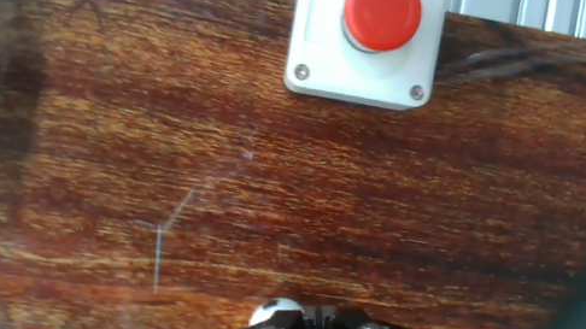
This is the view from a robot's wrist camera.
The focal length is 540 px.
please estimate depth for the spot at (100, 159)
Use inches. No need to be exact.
13 inches

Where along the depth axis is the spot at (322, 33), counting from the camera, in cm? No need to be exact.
26 centimeters

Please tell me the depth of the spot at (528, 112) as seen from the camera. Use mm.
340 millimeters

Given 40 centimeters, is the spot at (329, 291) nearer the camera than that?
Yes

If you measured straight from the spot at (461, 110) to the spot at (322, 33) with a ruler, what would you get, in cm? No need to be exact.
12 centimeters

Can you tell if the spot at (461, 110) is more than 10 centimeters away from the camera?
Yes

